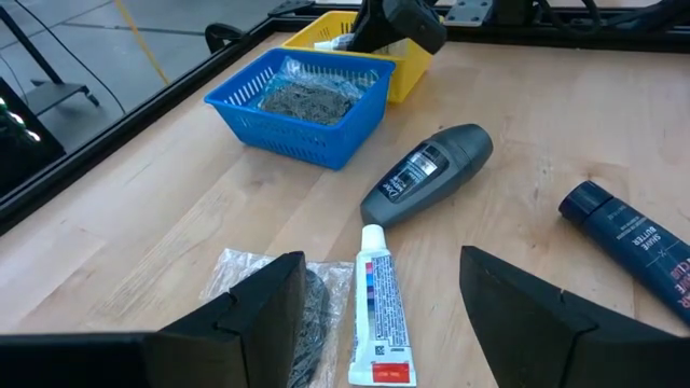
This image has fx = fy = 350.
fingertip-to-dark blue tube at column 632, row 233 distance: 19 cm.
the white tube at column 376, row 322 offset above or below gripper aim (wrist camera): 9 cm down.
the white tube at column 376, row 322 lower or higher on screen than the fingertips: Lower.
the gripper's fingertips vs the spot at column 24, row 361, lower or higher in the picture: Higher.
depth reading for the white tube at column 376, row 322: 21 cm.
